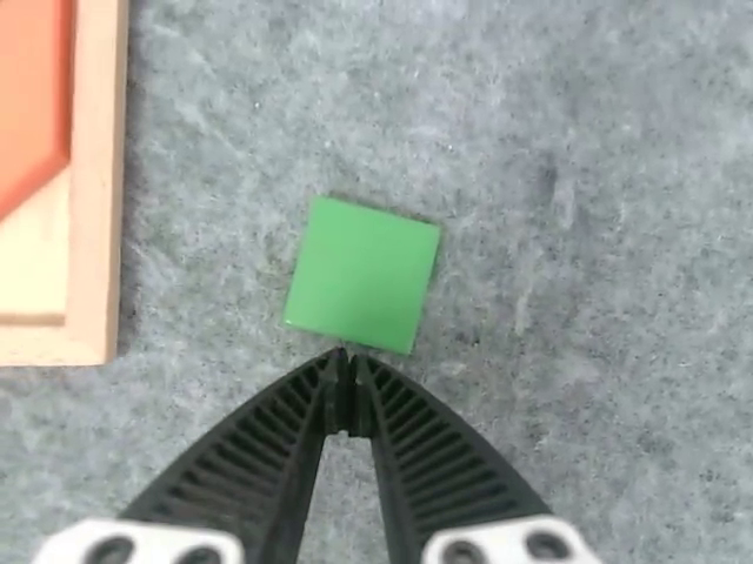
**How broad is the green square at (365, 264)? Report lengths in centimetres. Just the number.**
3.6

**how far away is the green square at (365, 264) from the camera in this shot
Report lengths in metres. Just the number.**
0.144

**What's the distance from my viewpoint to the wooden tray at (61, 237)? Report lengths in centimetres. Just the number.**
13.1

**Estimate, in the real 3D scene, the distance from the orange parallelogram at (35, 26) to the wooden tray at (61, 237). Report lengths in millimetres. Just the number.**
51

